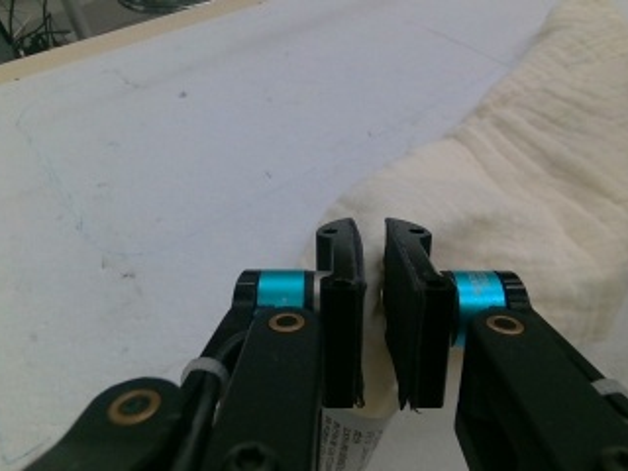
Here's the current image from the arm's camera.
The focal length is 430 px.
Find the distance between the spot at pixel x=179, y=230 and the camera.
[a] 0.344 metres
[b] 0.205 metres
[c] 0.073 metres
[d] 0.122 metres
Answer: b
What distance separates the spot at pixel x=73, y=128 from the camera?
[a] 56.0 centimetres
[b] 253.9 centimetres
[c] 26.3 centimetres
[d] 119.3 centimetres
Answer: c
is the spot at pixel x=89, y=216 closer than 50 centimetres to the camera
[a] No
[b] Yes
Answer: b
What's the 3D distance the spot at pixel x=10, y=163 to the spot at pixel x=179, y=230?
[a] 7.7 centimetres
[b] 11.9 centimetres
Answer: b
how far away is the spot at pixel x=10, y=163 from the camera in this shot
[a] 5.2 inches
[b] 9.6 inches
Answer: b
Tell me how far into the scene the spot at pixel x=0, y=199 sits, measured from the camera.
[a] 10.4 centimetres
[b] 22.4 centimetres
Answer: b
